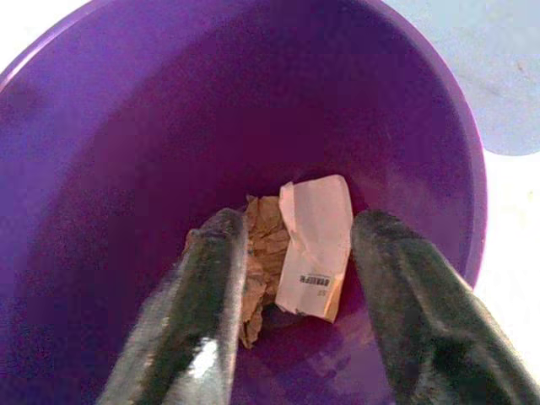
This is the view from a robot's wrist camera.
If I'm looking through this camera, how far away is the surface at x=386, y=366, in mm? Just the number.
75
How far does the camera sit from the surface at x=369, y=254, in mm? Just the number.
84
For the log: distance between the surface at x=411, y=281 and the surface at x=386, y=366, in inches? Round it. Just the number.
1
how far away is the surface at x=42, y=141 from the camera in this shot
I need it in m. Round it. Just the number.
0.24
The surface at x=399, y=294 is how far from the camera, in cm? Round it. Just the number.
7
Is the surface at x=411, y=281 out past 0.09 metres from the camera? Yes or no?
No.
